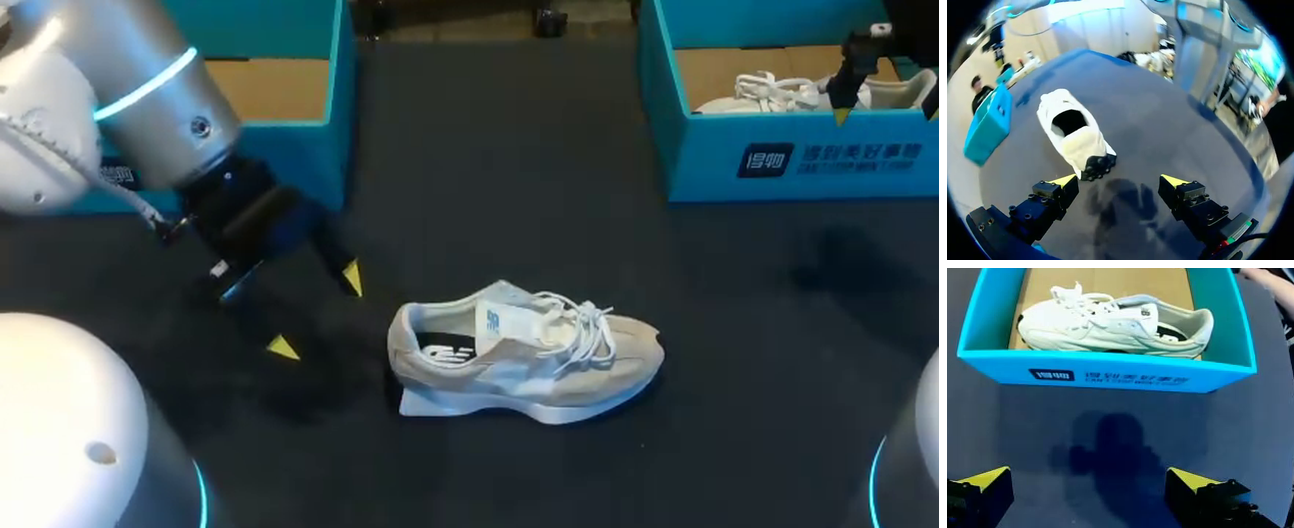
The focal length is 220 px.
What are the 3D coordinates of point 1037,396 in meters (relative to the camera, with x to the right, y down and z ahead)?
(-0.134, -0.001, 0.330)

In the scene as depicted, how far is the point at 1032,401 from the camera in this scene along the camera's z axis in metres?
0.328

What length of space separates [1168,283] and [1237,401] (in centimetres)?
27.7

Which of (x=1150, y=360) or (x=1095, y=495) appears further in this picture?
(x=1095, y=495)

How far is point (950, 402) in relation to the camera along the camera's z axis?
0.301 meters

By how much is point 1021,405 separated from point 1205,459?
333 mm

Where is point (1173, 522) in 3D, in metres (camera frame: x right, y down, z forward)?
(0.101, 0.221, 0.332)

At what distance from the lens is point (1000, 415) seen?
12.42 inches

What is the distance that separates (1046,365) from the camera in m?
0.228

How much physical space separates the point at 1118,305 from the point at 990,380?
0.812ft

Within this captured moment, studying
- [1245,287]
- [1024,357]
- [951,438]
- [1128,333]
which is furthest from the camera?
[1245,287]

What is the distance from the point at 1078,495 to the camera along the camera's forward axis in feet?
1.038

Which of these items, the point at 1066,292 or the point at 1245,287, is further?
the point at 1245,287

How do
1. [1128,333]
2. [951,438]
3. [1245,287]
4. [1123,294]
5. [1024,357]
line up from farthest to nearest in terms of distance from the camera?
[1245,287] > [1123,294] > [951,438] > [1128,333] > [1024,357]

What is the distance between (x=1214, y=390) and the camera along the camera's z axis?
383 mm

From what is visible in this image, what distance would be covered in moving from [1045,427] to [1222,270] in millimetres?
396

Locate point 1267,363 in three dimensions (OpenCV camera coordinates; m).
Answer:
(0.354, -0.078, 0.423)

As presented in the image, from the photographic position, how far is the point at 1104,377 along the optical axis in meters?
0.280

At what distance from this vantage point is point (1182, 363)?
0.226 m

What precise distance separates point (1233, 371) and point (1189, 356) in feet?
0.251

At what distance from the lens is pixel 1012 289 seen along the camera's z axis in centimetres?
31.4

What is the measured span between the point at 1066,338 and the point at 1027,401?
126mm

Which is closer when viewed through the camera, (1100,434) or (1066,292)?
(1066,292)
